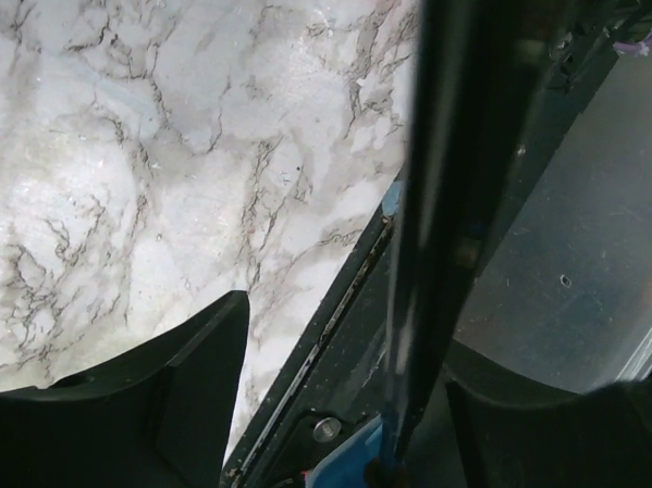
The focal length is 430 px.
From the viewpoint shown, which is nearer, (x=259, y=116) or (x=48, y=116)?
(x=48, y=116)

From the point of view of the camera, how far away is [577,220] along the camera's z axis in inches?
19.01

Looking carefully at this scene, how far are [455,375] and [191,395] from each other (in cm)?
5.6

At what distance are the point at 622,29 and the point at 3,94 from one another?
520 millimetres

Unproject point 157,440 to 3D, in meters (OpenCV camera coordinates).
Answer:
(-0.030, 0.035, 0.075)

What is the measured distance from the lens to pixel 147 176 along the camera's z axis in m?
0.296

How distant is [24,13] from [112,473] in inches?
11.07

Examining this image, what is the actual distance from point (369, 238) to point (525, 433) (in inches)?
13.48

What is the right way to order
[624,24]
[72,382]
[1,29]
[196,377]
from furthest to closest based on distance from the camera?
[624,24] → [1,29] → [196,377] → [72,382]

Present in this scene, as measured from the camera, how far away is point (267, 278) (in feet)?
1.172

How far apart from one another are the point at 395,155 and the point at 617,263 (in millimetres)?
378

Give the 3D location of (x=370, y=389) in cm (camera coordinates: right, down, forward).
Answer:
(4.7, 15.3, 44.4)

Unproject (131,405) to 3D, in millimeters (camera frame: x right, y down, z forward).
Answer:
(-30, 25, 65)

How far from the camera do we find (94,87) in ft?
0.879

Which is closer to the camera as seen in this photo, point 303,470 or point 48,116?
point 48,116

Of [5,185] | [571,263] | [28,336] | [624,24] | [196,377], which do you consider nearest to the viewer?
[196,377]

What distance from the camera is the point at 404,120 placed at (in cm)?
36.0

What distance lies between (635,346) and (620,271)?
6.45 inches

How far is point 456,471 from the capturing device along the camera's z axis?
6.8cm

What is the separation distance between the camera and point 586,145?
0.449 meters

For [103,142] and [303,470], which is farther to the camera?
[303,470]

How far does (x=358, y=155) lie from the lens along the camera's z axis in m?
0.354

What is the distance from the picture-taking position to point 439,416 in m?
0.080
